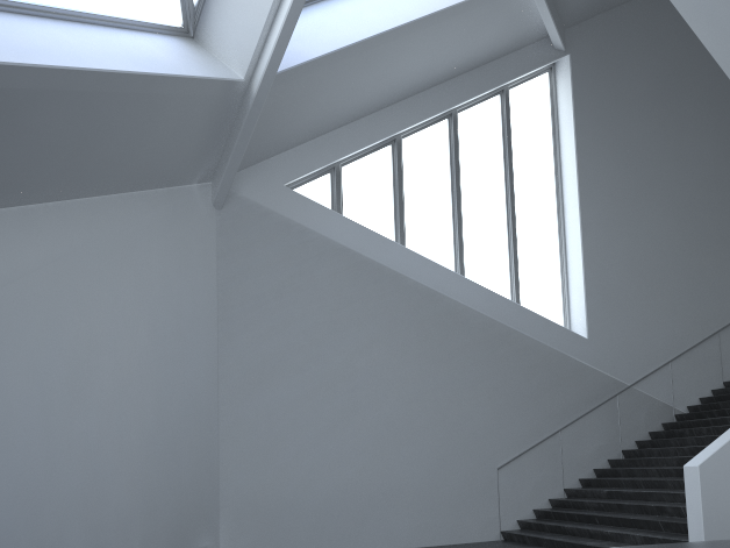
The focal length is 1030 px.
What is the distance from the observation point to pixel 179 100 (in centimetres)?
1388

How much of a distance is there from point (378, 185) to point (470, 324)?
305cm

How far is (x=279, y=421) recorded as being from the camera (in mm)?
16604

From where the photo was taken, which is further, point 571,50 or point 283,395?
point 571,50

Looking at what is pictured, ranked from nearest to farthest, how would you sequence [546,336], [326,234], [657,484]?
[657,484] < [326,234] < [546,336]

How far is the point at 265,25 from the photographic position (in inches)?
569

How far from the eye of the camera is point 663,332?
68.7ft

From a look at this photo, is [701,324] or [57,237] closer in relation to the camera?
[57,237]

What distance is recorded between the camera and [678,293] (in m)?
21.4

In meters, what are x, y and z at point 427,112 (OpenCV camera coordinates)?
(1.15, -2.97, 19.06)

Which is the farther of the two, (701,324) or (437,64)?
(701,324)

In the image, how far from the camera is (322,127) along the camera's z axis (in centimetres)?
1772

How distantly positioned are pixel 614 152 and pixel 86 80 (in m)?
12.5

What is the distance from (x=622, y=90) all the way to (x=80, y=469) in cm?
1404

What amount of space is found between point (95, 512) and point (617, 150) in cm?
1317

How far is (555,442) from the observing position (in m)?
19.1

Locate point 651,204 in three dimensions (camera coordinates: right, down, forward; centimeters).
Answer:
(603, -147, 2143)

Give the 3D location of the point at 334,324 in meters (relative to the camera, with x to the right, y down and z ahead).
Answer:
(-0.51, 0.84, 17.38)

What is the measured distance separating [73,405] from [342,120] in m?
7.47

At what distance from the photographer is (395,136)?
758 inches

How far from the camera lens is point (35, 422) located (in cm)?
1197

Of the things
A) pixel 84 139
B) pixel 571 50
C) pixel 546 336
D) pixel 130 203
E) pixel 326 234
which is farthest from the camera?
pixel 571 50

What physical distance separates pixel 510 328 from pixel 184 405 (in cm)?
671
